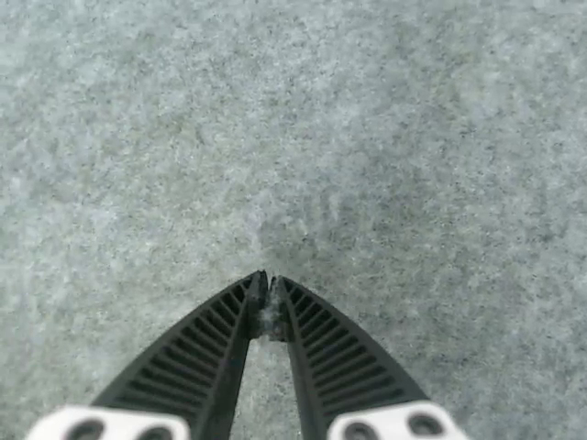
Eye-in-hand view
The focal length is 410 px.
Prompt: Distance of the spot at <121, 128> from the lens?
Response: 185 mm

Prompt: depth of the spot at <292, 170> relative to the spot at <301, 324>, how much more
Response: 56 mm

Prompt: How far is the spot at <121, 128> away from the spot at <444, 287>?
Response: 153 mm

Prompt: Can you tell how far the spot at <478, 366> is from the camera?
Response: 149 mm

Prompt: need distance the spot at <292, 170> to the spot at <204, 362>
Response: 94 mm

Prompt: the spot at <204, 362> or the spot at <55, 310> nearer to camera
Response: The spot at <204, 362>

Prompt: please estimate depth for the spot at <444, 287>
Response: 156 mm

